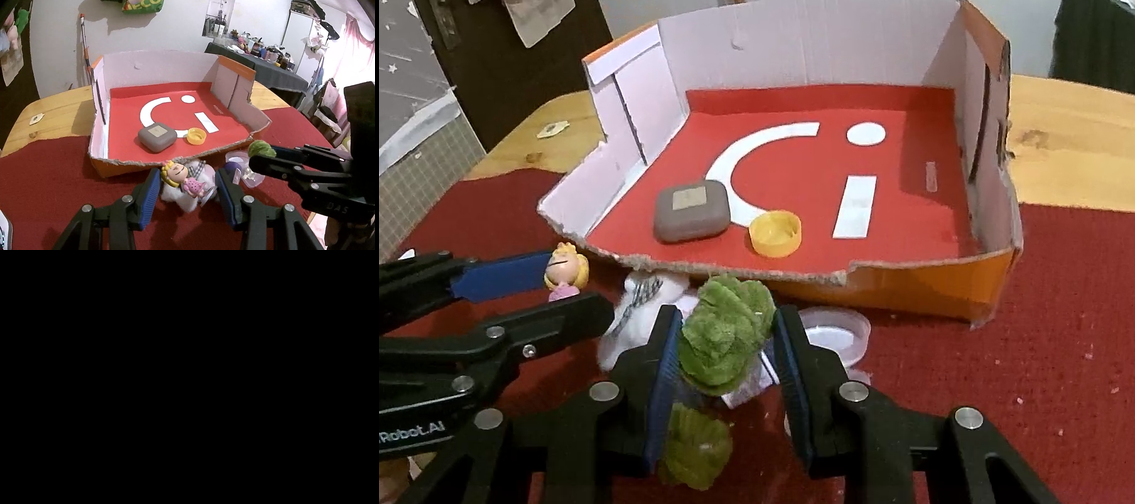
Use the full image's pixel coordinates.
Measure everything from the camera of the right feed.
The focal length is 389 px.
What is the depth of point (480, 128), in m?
1.033
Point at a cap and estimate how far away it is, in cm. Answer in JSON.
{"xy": [776, 233], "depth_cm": 22.7}
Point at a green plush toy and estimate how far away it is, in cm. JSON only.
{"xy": [725, 340], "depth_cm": 10.2}
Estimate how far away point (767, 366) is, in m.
0.156
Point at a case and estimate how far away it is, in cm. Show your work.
Location: (692, 210)
Opposite edges: (653, 216), (728, 205)
Size in the image = sqrt((728 - 653)^2 + (216 - 205)^2) = 76 px
True size: about 4.8 cm
Depth = focal length * true size / size in the image = 389 * 4.8 / 76 = 24.6 cm
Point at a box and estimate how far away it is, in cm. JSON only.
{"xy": [989, 132], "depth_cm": 18.6}
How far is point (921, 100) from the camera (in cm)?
28.4
